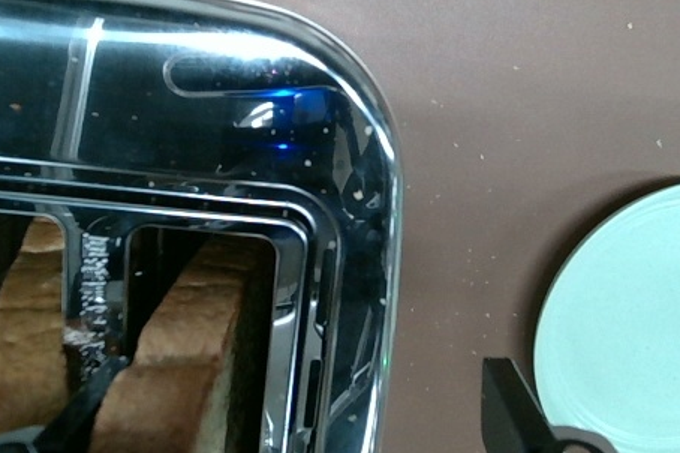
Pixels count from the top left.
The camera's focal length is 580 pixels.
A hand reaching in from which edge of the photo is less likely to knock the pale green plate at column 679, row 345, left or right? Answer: left
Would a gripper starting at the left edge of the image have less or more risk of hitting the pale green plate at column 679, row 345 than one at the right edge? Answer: less
